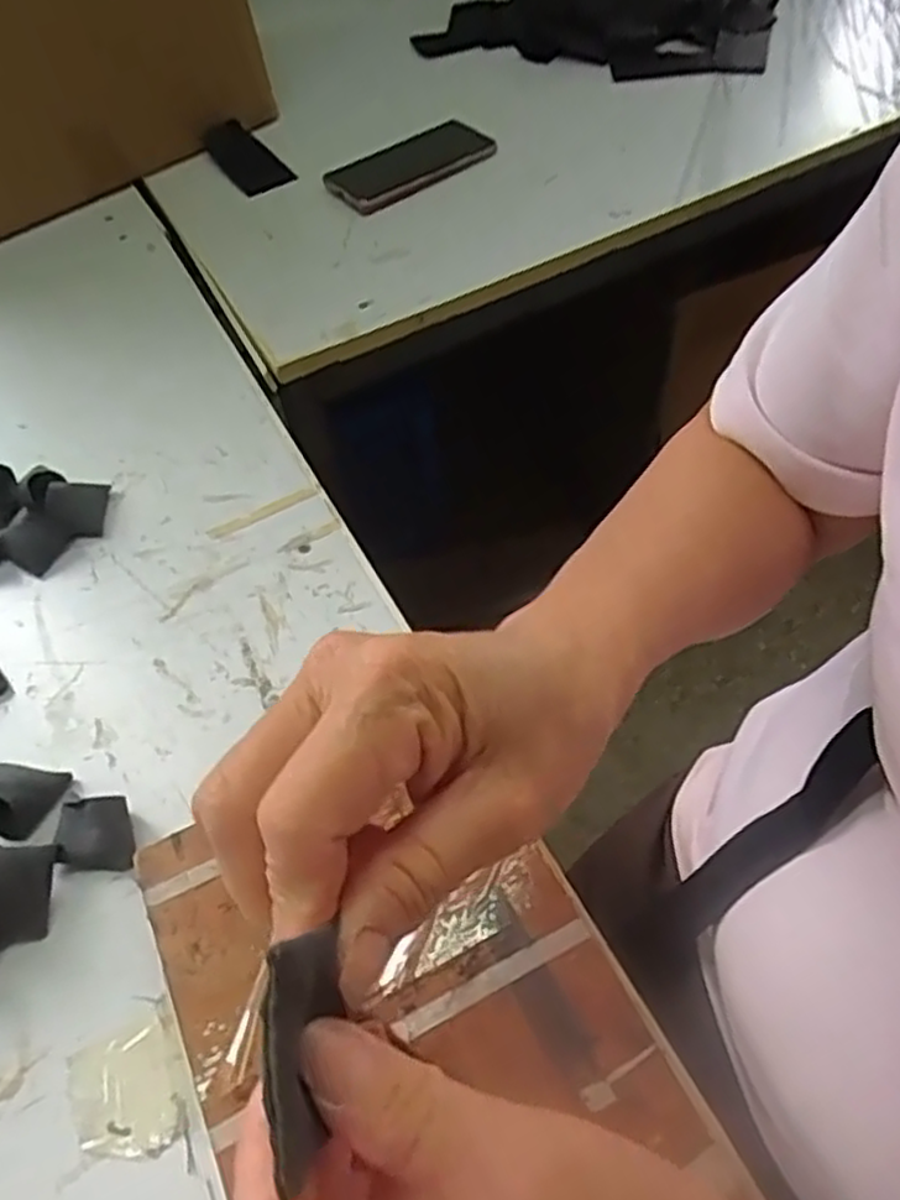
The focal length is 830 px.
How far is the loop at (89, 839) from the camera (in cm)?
41.9
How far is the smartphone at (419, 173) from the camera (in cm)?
79.6
